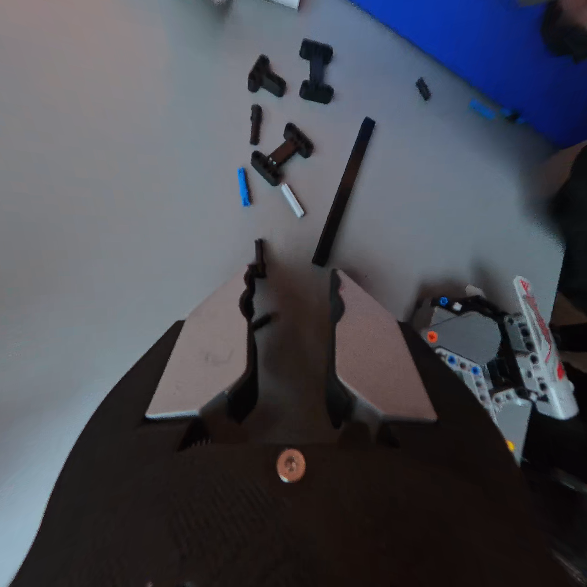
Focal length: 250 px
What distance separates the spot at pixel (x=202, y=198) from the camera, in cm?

15.3 cm

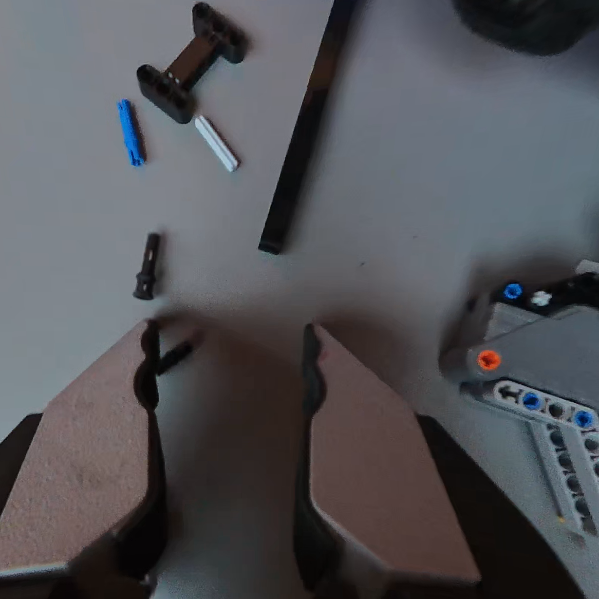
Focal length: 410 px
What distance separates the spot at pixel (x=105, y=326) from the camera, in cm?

14.4 cm

